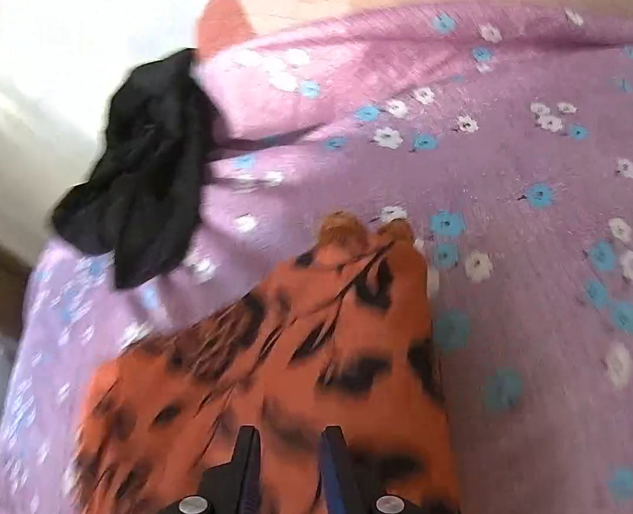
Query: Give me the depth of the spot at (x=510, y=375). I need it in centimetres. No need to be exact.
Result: 16 cm
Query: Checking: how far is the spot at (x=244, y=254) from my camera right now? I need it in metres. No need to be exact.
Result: 0.31 m
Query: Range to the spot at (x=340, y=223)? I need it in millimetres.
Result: 192 mm
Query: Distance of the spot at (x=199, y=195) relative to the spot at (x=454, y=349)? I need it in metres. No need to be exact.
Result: 0.31 m
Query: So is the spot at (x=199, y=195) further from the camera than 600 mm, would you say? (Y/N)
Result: N
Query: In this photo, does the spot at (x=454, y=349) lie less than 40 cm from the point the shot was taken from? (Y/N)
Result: Y
